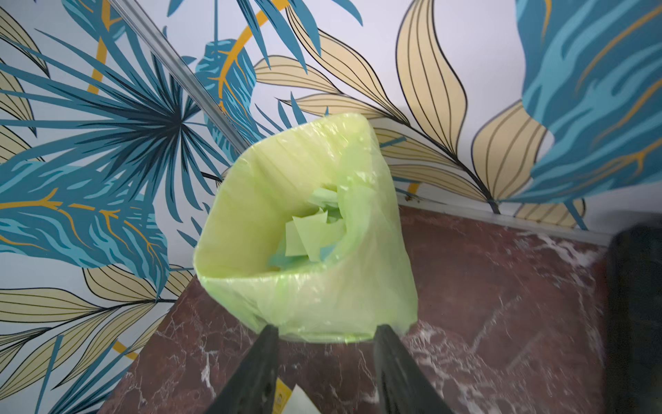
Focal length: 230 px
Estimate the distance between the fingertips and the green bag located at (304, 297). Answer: about 10.1 cm
